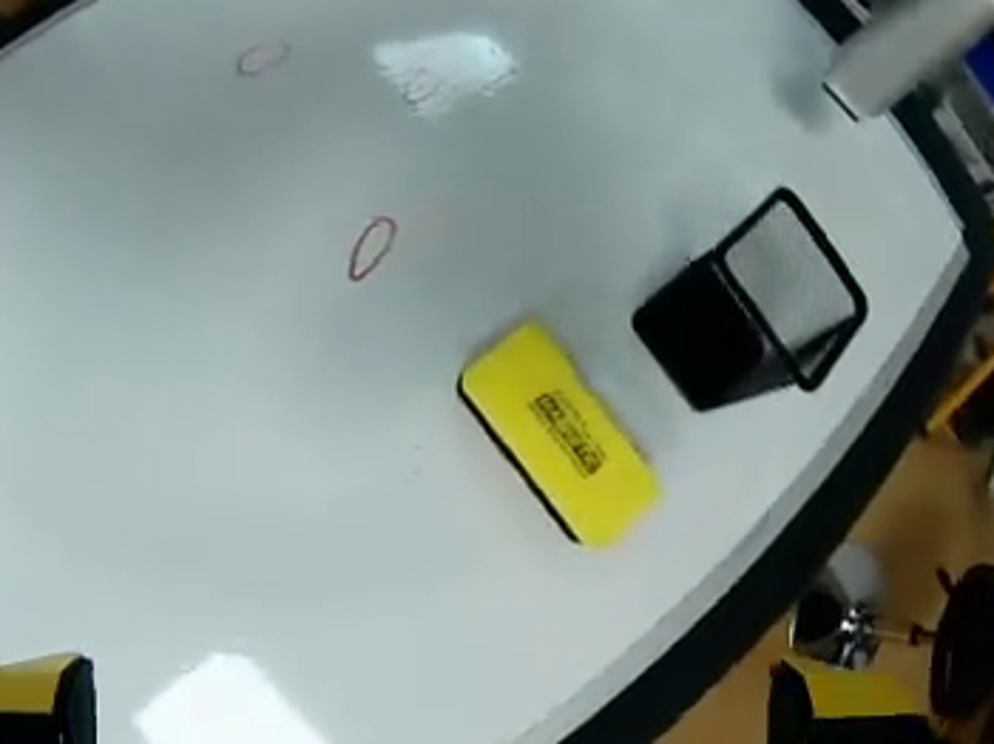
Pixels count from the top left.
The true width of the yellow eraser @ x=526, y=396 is 5.5 centimeters.
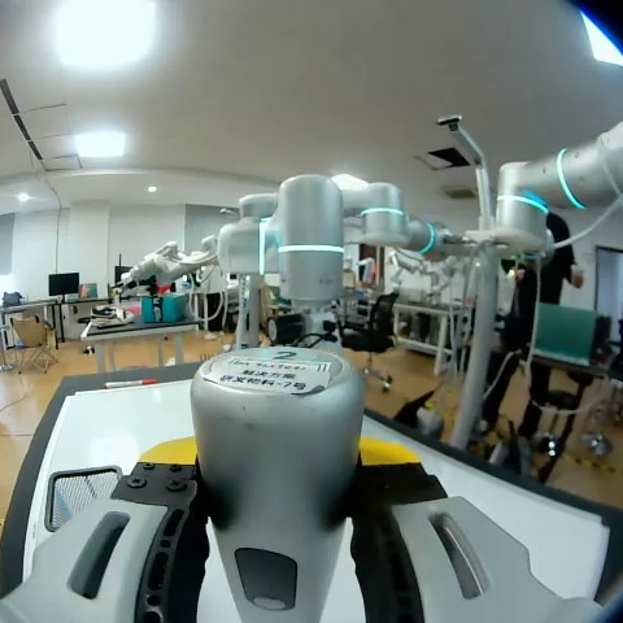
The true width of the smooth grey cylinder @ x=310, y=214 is 9.1 centimeters.
